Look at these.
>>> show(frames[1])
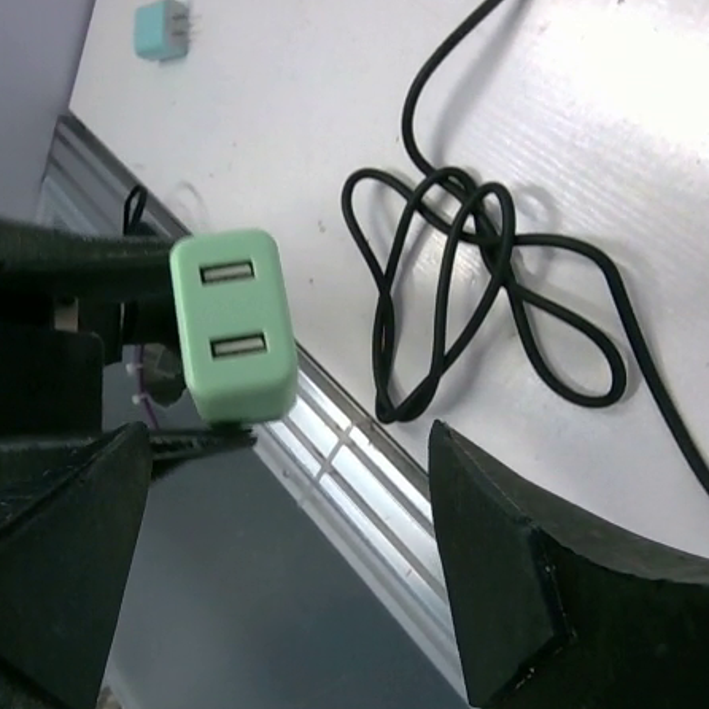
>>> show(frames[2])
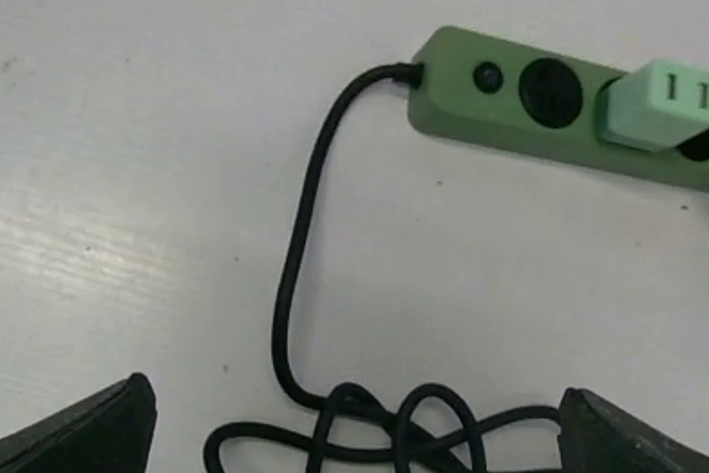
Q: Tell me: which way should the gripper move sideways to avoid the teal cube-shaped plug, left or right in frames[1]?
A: right
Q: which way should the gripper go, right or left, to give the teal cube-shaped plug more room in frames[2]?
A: left
